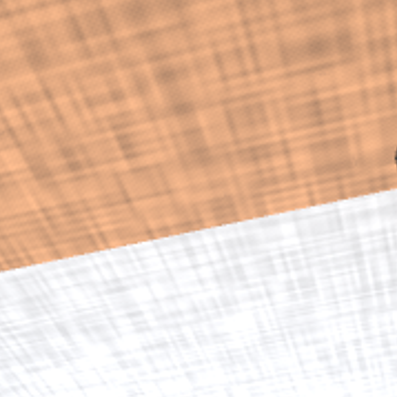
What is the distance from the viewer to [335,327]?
38.8 cm

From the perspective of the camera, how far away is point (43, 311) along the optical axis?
1.221 ft

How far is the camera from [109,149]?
0.294m

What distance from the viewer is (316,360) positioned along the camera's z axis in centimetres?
41.0
